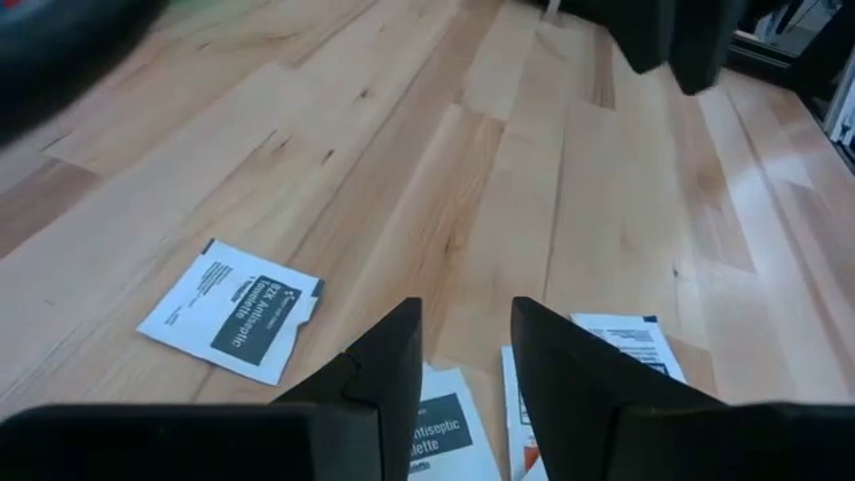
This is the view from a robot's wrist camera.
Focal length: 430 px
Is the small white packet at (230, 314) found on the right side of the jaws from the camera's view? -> Nope.
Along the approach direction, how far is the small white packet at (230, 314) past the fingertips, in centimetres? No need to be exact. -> 6 centimetres.
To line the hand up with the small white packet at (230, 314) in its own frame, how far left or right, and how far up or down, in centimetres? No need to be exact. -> 9 centimetres left and 3 centimetres down.
